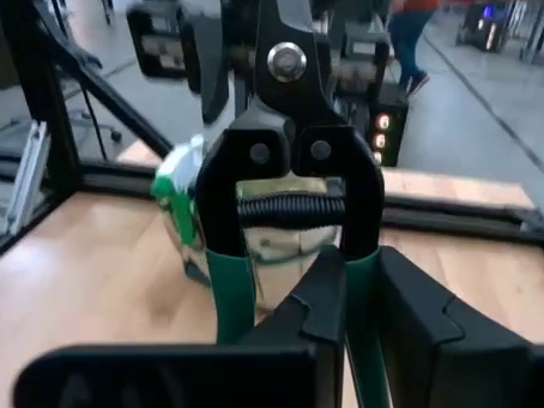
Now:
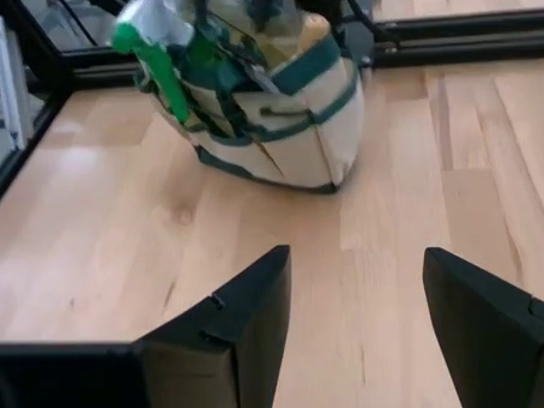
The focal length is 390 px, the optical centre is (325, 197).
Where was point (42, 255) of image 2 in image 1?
[8, 336]
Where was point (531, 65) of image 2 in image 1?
[464, 243]
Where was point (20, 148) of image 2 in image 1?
[12, 233]
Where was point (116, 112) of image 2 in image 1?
[114, 217]
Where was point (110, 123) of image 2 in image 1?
[106, 225]
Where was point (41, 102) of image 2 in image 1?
[42, 196]
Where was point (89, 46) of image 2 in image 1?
[102, 158]
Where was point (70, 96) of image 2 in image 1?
[72, 195]
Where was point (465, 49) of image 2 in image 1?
[415, 223]
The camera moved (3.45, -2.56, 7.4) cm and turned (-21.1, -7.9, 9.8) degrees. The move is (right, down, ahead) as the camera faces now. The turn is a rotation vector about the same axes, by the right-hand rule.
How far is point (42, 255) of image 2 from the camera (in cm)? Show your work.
In image 1: (8, 336)
Lens distortion: small
With the camera's turn undone = (8, 336) rotated by (21.1, 7.9, -9.8) degrees = (119, 221)
Shift in x = 119 - 42 = 77 px
Pixels from centre = 119 - 325 = -206 px
Depth = (focal length · move right - pixels from centre · move ahead) / shift = (390 · 3.45 - (-206) · 7.4) / 77 = (1345.5 - (-1524.4)) / 77 = 2869.9 / 77 = 37.3 cm
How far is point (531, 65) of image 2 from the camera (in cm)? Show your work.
In image 1: (464, 243)
Lens distortion: small
With the camera's turn undone = (464, 243) rotated by (21.1, 7.9, -9.8) degrees = (529, 63)
Shift in x = 529 - 531 = -2 px, too small to triangulate
Depth by eye ≈ 44.6 cm
